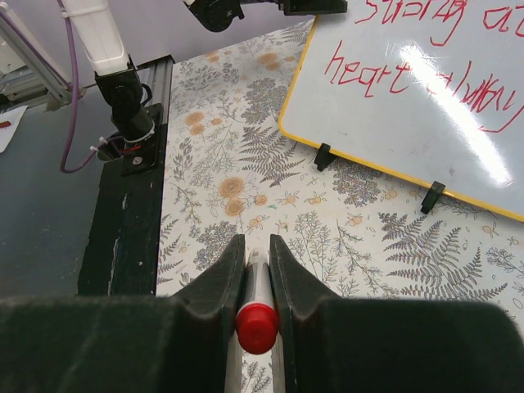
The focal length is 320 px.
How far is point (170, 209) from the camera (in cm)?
49.2
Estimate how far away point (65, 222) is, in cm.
53.8
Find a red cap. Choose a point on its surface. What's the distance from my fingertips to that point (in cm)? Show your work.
Where the fingertips would meet: at (259, 241), depth ≈ 14.9 cm
Red cap: at (257, 319), depth ≈ 7.4 cm
Ahead = object depth - fingertip depth = 7.4 - 14.9 = -7.5 cm
Right of the fingertips ≈ 0.0 cm
Down from the fingertips ≈ 0.8 cm
Straight-line distance = sqrt(ahead^2 + right^2 + down^2) = sqrt((-7.5)^2 + 0.0^2 + 0.8^2) = 7.5 cm
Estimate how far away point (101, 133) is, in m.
0.686
